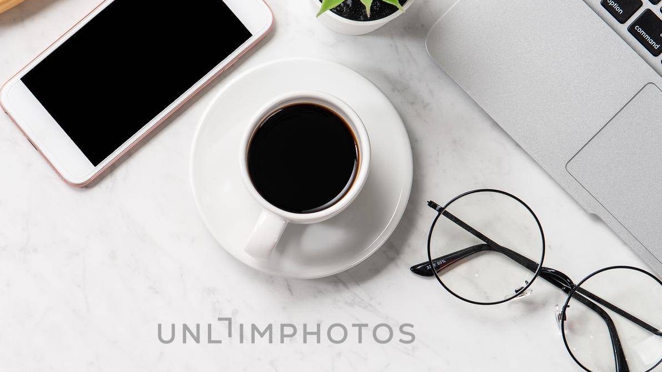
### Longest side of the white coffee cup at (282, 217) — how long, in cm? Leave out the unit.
8.3

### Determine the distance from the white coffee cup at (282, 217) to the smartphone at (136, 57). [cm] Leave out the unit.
12.4

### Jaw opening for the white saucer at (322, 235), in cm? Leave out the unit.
11.1

